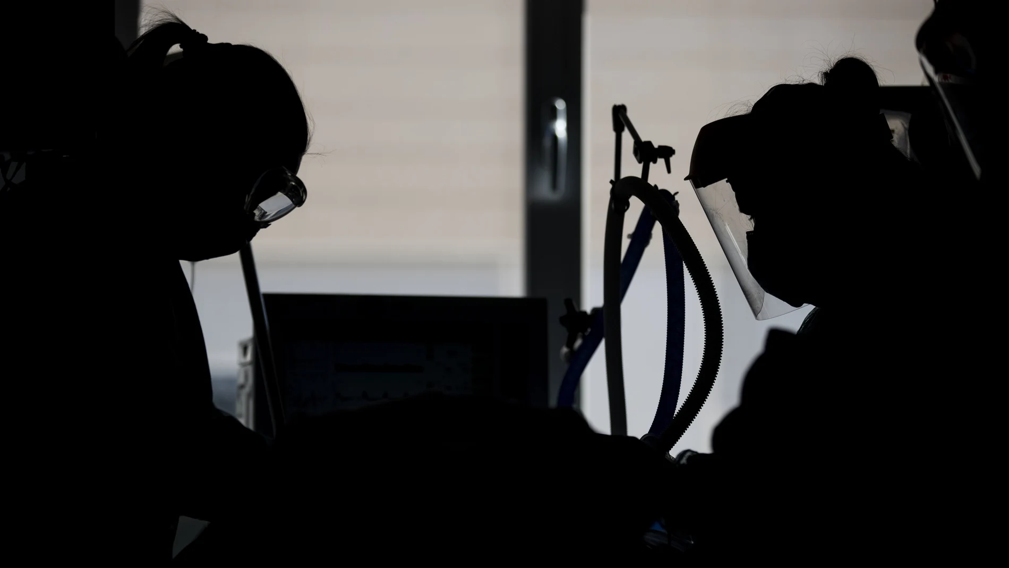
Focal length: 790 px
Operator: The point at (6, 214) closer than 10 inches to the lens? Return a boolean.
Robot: False
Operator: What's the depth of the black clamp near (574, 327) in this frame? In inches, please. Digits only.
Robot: 43.4
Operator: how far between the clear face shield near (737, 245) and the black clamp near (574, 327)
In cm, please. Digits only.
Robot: 28.9
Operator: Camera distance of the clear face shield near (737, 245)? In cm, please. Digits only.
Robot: 89.1
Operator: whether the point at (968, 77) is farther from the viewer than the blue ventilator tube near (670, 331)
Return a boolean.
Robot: False
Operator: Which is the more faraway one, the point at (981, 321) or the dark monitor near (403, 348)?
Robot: dark monitor near (403, 348)
